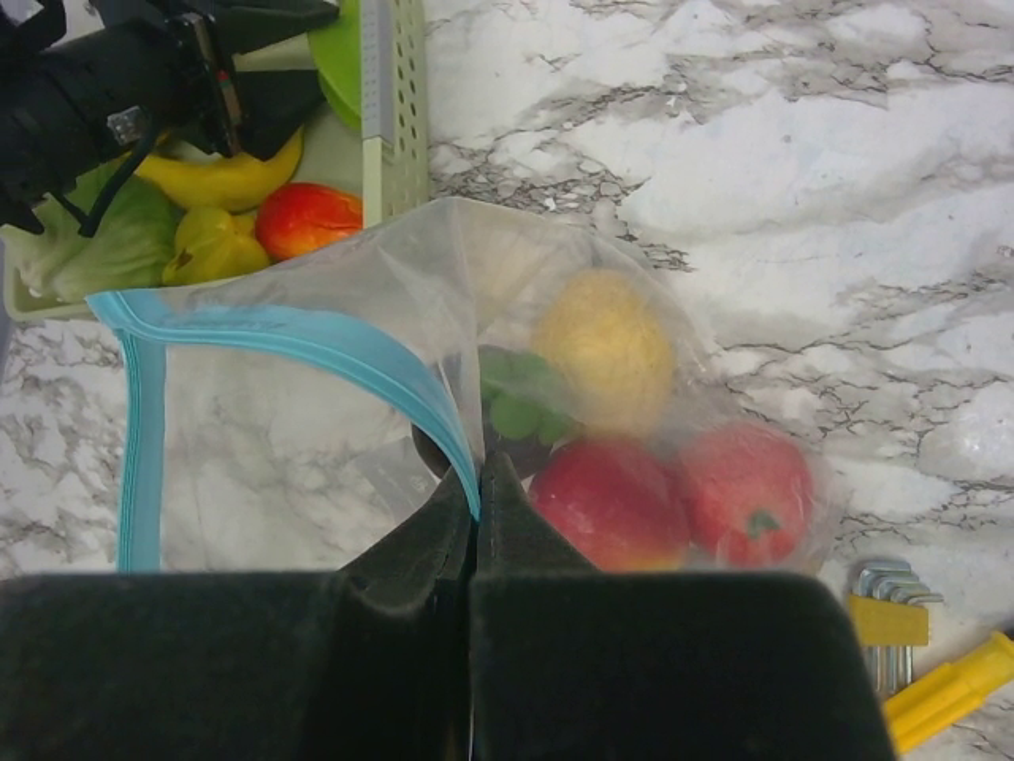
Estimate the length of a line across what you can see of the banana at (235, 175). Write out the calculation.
True size ≈ 9.5 cm
Opposite edges: (162, 189), (296, 165)
Size in pixels = √((296 - 162)² + (189 - 165)²) = 136 px
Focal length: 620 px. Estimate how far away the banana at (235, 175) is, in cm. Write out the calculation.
Depth = focal length × true size / size in pixels = 620 × 9.5 / 136 = 43.3 cm
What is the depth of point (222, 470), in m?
0.442
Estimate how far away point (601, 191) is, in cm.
35.5
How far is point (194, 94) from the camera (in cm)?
33.9
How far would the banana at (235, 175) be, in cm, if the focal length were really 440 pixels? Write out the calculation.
Depth = focal length × true size / size in pixels = 440 × 9.5 / 136 = 30.7 cm
